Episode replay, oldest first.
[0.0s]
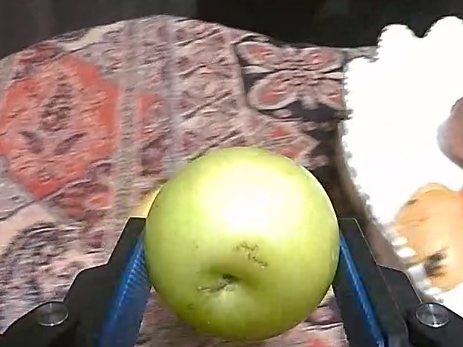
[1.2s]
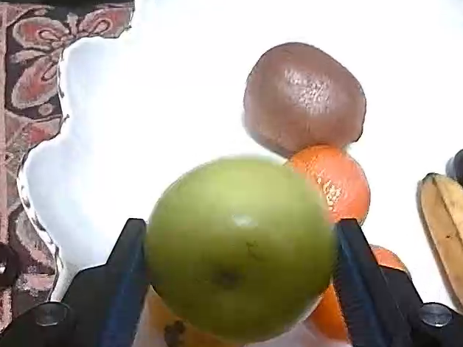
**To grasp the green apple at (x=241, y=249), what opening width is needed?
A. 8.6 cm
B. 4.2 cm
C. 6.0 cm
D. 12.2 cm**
B

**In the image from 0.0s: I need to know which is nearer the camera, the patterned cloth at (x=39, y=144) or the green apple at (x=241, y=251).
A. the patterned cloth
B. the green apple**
B

